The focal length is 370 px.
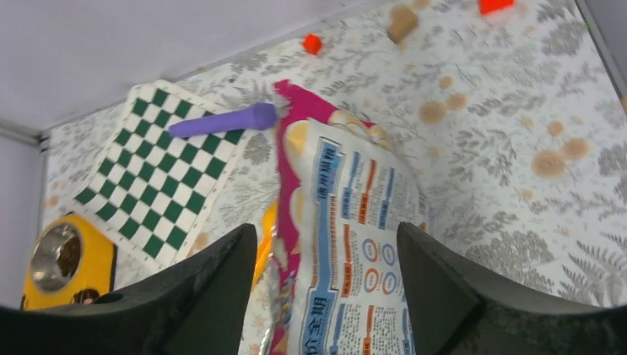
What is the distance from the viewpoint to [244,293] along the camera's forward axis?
132 millimetres

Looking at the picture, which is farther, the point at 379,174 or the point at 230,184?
the point at 230,184

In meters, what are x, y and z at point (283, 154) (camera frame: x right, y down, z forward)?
(-0.026, -0.020, 0.319)

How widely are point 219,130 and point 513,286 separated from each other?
2.165 feet

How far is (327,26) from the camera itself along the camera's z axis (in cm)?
69.5

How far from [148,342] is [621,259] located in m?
0.56

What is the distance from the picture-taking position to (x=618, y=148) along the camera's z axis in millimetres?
470

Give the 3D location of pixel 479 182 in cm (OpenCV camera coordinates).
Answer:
(24.3, 0.7, 52.2)

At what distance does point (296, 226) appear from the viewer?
1.005 ft

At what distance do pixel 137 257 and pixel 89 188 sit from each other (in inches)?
8.62

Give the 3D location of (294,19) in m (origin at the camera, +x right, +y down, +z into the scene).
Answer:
(-0.037, -0.302, 0.709)

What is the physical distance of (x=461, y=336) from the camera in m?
0.08

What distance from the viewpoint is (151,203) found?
0.73 metres

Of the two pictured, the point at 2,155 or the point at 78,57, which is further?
the point at 2,155

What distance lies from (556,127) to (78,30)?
798 millimetres

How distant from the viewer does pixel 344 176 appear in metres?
0.36

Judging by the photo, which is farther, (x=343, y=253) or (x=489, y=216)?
(x=489, y=216)

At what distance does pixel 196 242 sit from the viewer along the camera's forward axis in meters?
0.67

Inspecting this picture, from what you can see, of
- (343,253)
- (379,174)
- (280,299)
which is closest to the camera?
(280,299)

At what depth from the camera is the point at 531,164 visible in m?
0.50

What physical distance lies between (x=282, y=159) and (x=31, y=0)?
559mm

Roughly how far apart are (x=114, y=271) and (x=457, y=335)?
30.70 inches

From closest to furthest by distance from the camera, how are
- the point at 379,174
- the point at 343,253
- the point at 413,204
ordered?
the point at 343,253 < the point at 379,174 < the point at 413,204
